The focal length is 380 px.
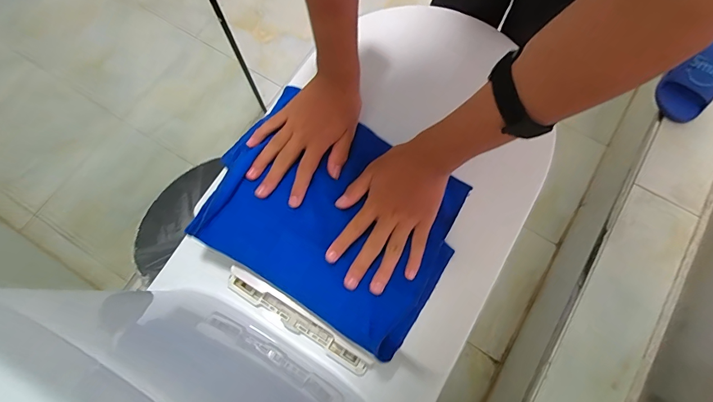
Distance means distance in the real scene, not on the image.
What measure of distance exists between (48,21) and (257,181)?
1.188 metres

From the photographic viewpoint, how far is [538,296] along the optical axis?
2.772 feet

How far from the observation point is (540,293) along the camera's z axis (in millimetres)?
849

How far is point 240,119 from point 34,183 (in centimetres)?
58.2

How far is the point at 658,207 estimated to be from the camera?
2.439 ft

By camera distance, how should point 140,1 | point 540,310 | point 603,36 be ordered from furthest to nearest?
1. point 140,1
2. point 540,310
3. point 603,36

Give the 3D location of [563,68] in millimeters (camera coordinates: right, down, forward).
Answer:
(147, -94, 271)

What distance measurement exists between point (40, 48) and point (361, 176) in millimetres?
1230

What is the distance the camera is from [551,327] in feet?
2.340

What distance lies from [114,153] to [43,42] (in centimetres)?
50.2

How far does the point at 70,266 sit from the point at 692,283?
1.262m

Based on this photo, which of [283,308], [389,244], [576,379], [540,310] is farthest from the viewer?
[540,310]

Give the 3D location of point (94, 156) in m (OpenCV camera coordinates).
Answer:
(-0.660, -0.113, 0.961)

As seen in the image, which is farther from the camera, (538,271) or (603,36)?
(538,271)

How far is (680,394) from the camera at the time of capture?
2.079ft

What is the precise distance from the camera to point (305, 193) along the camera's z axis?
454 mm

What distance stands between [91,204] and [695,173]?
131.5 cm

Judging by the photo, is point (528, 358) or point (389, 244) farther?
point (528, 358)

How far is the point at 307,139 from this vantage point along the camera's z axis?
45.6 cm

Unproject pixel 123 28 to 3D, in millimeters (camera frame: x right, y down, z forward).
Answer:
(-732, -540, 1199)

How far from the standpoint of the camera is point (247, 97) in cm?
97.0

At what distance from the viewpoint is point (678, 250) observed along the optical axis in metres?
0.734

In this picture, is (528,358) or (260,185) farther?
(528,358)
